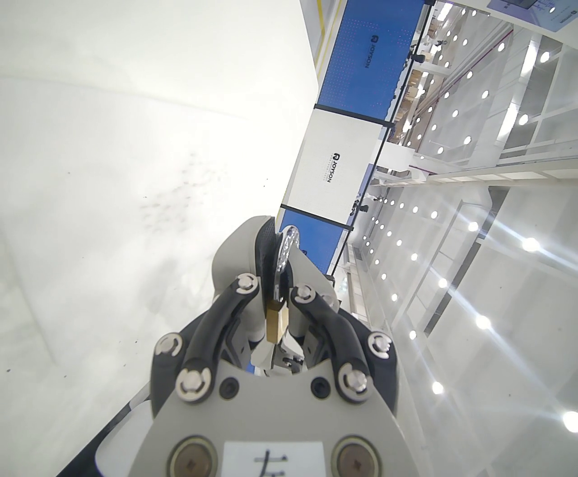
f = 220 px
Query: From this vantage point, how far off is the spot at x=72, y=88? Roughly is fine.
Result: Around 10 centimeters.
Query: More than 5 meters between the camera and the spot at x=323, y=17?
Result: no
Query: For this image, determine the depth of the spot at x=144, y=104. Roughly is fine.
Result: The camera is 15 centimeters from the spot at x=144, y=104.
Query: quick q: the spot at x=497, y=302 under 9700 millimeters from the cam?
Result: yes
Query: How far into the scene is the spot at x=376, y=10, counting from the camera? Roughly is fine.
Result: Close to 227 centimeters.
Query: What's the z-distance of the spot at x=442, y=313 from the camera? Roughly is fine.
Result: Looks like 760 centimeters.
